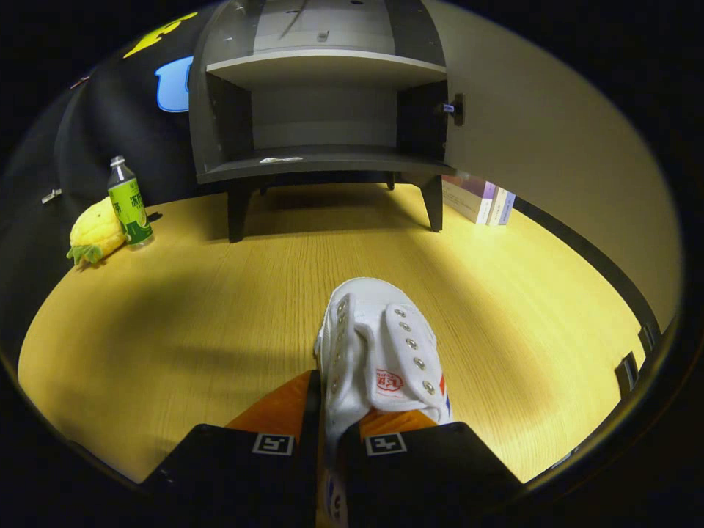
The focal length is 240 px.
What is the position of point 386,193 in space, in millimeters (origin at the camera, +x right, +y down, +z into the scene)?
(81, -189, 536)

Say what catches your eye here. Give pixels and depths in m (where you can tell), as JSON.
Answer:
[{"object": "white canvas shoe", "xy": [378, 355], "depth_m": 0.122}, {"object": "green bottle", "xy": [128, 204]}, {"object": "wooden tabletop", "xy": [191, 323], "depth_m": 0.196}, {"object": "yellow plush pineapple", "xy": [96, 233]}, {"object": "shoe cabinet", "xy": [323, 109], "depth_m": 0.442}]

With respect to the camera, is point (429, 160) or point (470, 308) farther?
point (429, 160)

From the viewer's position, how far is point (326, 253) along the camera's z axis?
0.309 meters

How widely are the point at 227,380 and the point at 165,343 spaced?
86mm

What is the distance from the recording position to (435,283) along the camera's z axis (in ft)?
0.875

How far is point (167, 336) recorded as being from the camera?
0.176 m

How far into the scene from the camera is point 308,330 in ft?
0.665

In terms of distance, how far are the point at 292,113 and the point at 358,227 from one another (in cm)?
36.4

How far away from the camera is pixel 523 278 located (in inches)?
11.17

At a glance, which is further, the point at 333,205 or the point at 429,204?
the point at 333,205

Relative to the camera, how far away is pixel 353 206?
1.491 ft

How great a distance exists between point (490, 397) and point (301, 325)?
184mm

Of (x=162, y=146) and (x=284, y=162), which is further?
(x=162, y=146)

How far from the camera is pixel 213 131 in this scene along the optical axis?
0.788ft

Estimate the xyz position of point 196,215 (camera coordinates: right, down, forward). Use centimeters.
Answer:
(-32.4, -12.1, 42.2)

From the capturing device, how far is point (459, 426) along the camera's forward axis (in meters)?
0.063

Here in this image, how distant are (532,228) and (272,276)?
22.36 inches
